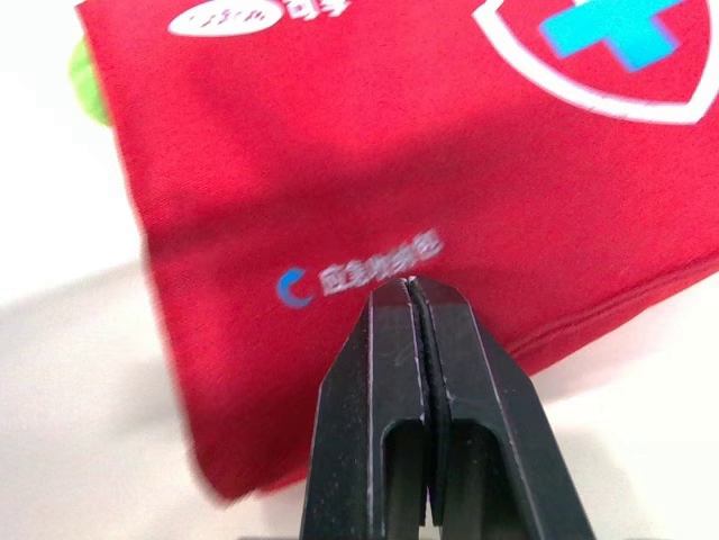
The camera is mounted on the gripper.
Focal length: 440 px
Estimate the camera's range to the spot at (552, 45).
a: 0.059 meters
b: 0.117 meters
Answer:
b
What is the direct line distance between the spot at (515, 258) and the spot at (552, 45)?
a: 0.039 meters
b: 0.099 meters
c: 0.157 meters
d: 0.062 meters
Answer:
d
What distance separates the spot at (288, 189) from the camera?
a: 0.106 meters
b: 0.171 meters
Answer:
a
